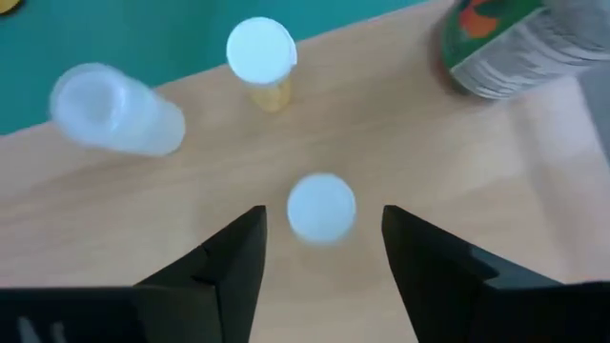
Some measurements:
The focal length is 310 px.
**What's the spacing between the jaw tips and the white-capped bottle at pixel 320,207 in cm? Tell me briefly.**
The white-capped bottle at pixel 320,207 sits 0.8 centimeters from the gripper's fingertips.

